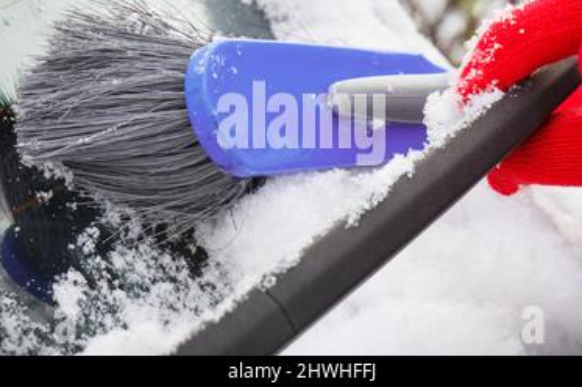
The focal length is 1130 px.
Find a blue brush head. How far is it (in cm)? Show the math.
Position in the image: (289, 105)
Opposite edges: (186, 102), (423, 127)
Apparent size = sqrt((423 - 186)^2 + (127 - 102)^2) = 238 px
Real size ≈ 11.4 cm
Depth = focal length * real size / apparent size = 1130 * 11.4 / 238 = 54.1 cm
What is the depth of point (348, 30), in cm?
61.6
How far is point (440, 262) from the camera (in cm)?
59.2
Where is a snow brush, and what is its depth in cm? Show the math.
Position in the image: (181, 110)
Opposite edges: (19, 110), (422, 113)
Apparent size = sqrt((422 - 19)^2 + (113 - 110)^2) = 403 px
Real size ≈ 18.7 cm
Depth = focal length * real size / apparent size = 1130 * 18.7 / 403 = 52.4 cm
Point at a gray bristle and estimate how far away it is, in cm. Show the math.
Position in the image: (124, 114)
Opposite edges: (64, 17), (189, 227)
Apparent size = sqrt((189 - 64)^2 + (227 - 17)^2) = 244 px
Real size ≈ 11.3 cm
Depth = focal length * real size / apparent size = 1130 * 11.3 / 244 = 52.3 cm
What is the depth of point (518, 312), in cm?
59.1
